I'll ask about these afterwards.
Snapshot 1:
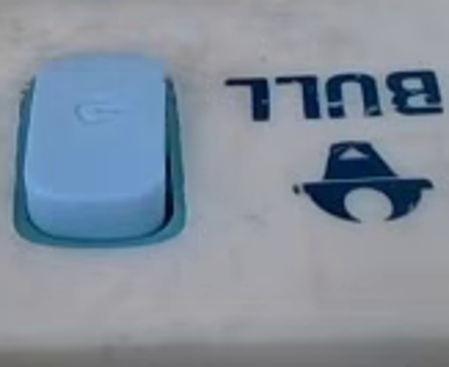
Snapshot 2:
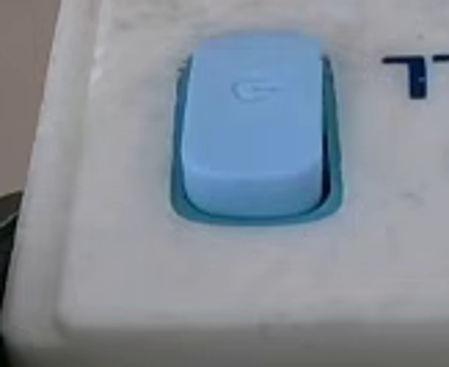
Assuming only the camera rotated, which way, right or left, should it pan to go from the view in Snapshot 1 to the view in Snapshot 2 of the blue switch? Left.
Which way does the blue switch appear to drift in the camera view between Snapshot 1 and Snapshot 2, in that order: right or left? Right.
